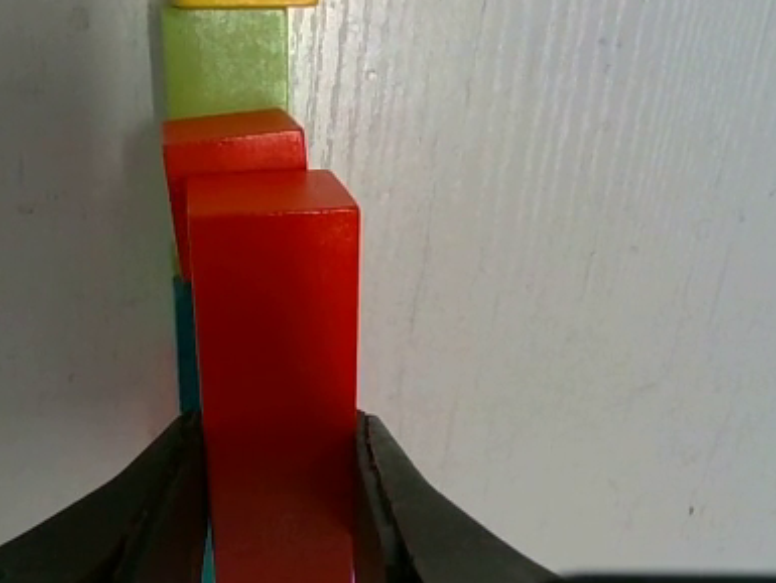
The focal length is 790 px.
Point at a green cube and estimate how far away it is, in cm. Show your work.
Location: (224, 57)
Endpoints: (166, 63), (287, 63)
Apparent span = 287 - 166 = 121 px
Real span ≈ 2.3 cm
Depth = focal length * real span / apparent span = 790 * 2.3 / 121 = 15.0 cm
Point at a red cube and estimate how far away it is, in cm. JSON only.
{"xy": [273, 235], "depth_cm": 11.7}
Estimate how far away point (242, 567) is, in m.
0.140
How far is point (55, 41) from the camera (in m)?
0.157
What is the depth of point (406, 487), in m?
0.106
